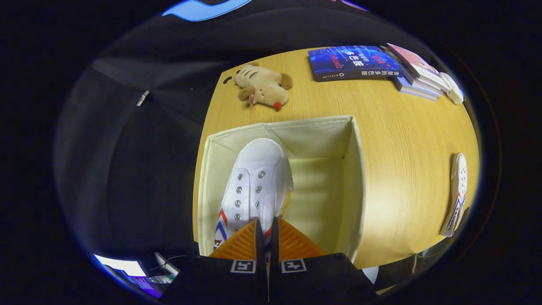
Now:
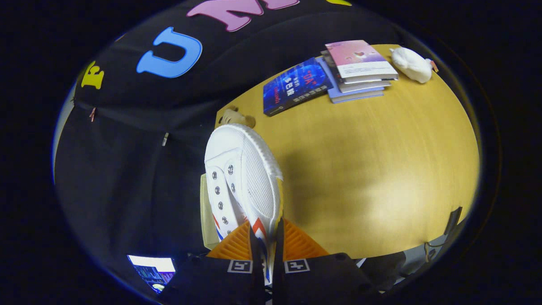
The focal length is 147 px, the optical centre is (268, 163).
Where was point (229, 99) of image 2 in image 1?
[243, 61]
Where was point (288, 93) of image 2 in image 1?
[354, 63]
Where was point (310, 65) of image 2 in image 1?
[375, 50]
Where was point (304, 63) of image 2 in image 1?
[367, 47]
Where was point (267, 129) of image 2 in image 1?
[313, 93]
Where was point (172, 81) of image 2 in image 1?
[190, 26]
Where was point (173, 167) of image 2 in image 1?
[144, 136]
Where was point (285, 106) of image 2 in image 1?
[346, 75]
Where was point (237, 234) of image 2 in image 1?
on the gripper
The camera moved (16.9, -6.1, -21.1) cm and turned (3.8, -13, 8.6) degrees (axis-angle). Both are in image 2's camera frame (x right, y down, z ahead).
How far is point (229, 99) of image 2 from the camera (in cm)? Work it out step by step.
Same point in image 1: (243, 61)
Lens distortion: too large to triangulate
Estimated depth ≈ 78.1 cm
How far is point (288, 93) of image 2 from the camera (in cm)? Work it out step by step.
Same point in image 1: (354, 63)
Lens distortion: too large to triangulate
Estimated depth ≈ 42.6 cm
